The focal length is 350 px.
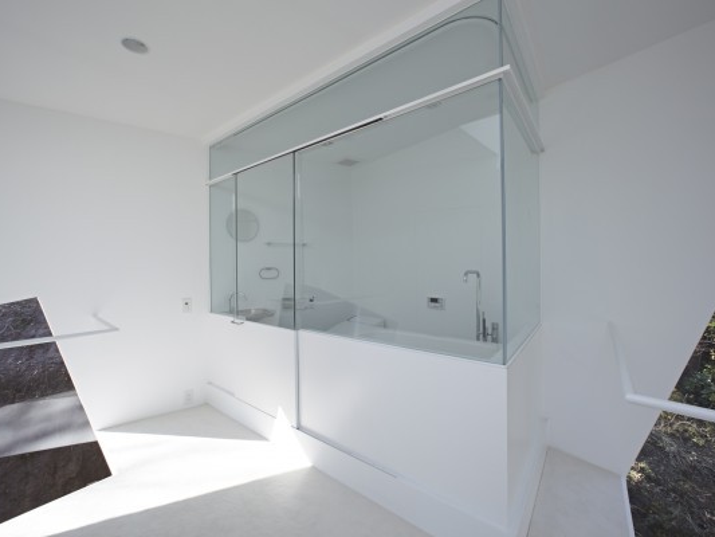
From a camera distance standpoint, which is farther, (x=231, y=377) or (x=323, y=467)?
(x=231, y=377)

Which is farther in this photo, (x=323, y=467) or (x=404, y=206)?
(x=404, y=206)

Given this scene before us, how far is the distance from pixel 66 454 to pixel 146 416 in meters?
0.73

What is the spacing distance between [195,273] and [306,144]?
6.45 feet

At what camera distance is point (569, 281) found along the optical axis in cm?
265

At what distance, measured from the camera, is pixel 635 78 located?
2.32 meters

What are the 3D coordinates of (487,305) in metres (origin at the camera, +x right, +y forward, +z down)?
(0.82, 2.27, 0.23)

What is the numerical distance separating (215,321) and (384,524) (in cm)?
249

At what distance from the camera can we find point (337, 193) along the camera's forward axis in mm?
3013

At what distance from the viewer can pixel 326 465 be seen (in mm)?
2461

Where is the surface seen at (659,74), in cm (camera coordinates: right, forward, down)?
(185, 223, -119)

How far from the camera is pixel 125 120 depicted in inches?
125

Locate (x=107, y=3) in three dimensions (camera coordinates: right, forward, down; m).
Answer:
(-1.27, 1.74, -1.34)

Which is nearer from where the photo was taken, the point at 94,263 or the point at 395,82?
the point at 395,82

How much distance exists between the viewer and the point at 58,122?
9.56 ft

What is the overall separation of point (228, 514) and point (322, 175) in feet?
7.89

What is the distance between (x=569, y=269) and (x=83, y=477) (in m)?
3.79

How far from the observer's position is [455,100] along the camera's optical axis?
1.97m

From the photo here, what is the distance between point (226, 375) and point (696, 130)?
404 centimetres

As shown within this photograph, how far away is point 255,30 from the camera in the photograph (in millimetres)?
2004

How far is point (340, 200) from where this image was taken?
303 cm
